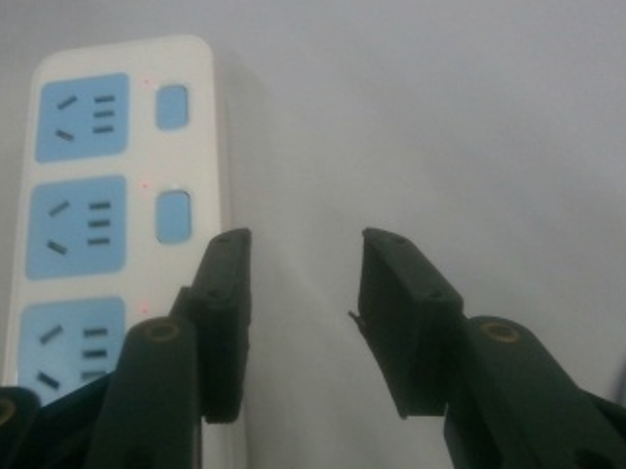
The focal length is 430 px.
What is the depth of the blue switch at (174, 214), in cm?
14.3
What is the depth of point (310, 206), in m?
0.169
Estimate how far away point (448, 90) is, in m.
0.179
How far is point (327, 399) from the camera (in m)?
0.149
